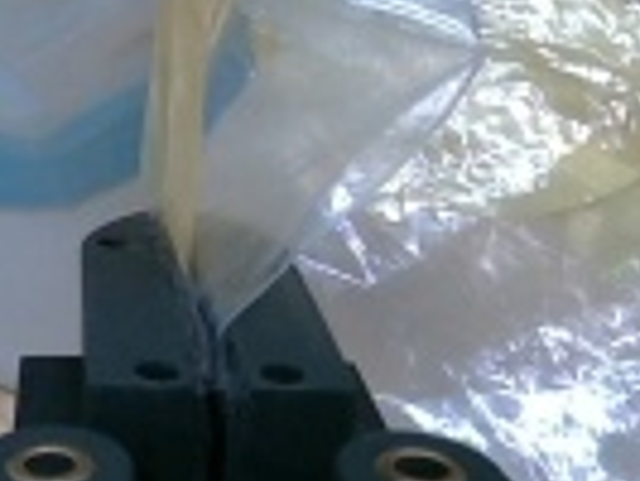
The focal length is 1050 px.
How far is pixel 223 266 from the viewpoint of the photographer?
0.345 feet

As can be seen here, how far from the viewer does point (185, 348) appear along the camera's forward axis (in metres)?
0.09

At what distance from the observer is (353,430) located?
0.08 m

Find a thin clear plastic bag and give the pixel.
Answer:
(618, 242)

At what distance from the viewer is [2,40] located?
0.600ft

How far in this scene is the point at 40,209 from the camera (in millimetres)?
224

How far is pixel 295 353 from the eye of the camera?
8.6 centimetres
